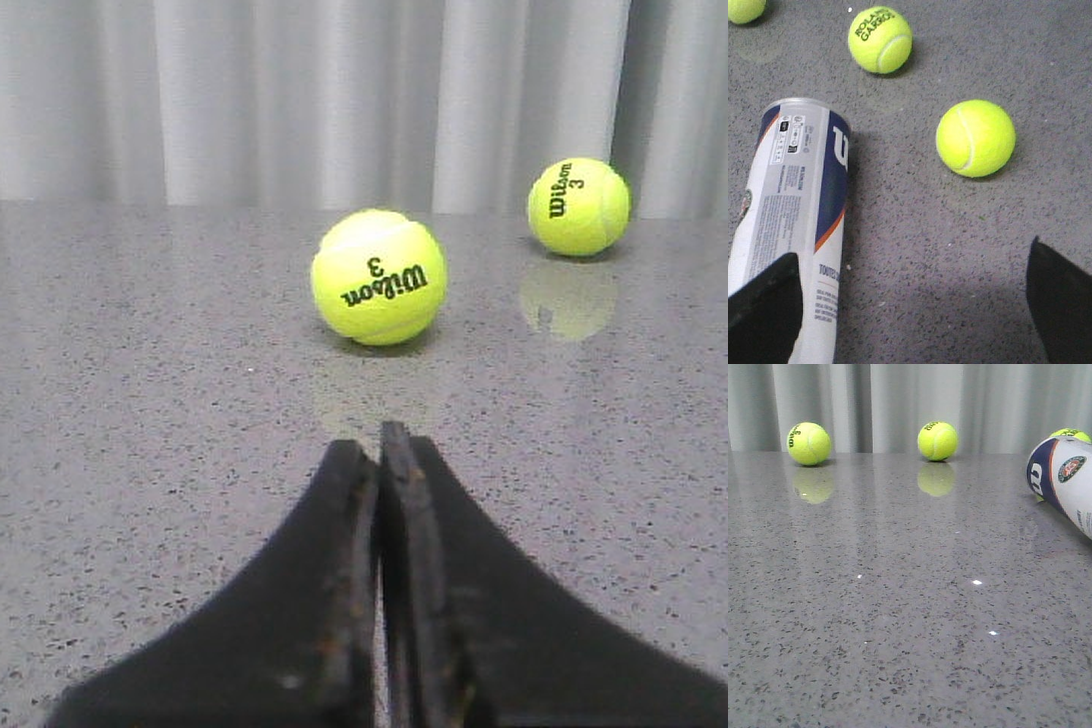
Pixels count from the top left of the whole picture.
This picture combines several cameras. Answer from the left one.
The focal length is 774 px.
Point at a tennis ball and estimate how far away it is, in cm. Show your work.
Location: (378, 277)
Edges: (310, 277), (446, 277)
Size in pixels = 446 - 310 = 136 px
Real size ≈ 6.7 cm
Distance = focal length · real size / size in pixels = 774 · 6.7 / 136 = 38.1 cm
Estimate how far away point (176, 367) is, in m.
0.370
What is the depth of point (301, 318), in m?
0.429
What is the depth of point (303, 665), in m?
0.063
